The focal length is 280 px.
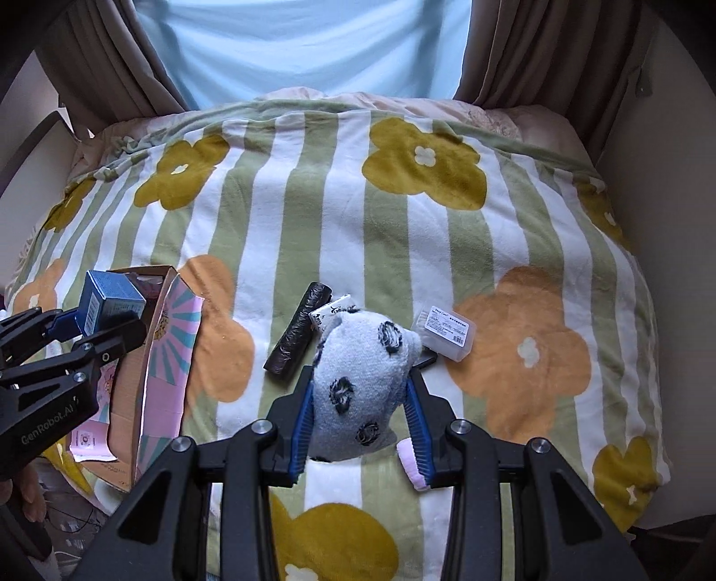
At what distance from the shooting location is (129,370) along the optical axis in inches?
13.49

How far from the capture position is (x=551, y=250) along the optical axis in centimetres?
37.4

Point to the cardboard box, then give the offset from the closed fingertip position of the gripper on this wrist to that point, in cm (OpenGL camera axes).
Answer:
(152, 358), offset (-26.4, -3.1, -14.5)

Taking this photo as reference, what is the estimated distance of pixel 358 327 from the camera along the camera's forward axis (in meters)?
0.11

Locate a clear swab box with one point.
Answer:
[443, 333]

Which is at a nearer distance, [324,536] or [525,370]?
[324,536]

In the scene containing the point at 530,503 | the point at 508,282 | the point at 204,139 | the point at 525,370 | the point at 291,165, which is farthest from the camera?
the point at 204,139

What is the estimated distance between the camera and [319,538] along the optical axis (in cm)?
23.5

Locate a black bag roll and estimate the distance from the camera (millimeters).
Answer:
(298, 333), 373 millimeters

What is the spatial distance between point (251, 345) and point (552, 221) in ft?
1.83

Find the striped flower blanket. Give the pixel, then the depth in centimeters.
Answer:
(313, 215), 44.1 centimeters

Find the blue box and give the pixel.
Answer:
[110,300]

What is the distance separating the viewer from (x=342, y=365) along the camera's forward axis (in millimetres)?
99

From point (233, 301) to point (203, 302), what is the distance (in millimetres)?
55

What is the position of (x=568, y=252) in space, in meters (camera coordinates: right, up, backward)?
(0.363, 0.092, -0.366)

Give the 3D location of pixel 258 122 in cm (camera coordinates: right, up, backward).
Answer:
(-24.3, 44.6, -52.7)

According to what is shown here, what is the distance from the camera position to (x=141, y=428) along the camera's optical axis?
0.23 m

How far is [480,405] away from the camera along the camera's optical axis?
13.35 inches

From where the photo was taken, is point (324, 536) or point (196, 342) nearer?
point (324, 536)

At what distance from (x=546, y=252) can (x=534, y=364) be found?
0.615 ft

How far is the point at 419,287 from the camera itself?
0.41 metres

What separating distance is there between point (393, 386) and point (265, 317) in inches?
13.53
